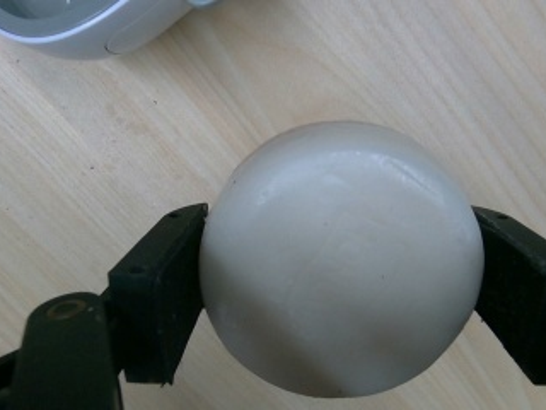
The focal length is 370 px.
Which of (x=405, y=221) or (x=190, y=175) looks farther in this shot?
(x=190, y=175)

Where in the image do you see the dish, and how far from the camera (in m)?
(75, 26), 0.109 m

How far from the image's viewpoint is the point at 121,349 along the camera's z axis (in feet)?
0.239

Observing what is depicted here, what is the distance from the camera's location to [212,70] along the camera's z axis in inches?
6.61

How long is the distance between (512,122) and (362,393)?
15.3 cm

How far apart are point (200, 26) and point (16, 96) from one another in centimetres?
8.7

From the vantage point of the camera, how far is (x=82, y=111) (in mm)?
173

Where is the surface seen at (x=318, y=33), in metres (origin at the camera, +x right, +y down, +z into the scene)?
(0.020, -0.077, 0.164)

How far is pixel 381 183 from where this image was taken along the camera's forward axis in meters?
0.072

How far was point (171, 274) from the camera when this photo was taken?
7.4 centimetres

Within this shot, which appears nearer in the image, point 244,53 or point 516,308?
point 516,308

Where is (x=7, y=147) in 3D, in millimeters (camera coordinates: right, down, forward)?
(-120, -26, 176)

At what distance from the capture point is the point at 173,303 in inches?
2.98

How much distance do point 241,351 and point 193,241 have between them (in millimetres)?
28

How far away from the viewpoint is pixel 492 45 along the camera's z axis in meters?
0.163

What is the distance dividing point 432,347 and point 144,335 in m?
0.060

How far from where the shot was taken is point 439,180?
0.074 metres

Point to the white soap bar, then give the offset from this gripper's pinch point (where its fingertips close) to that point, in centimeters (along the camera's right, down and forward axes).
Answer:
[342,263], offset (-0.3, 0.4, -3.5)
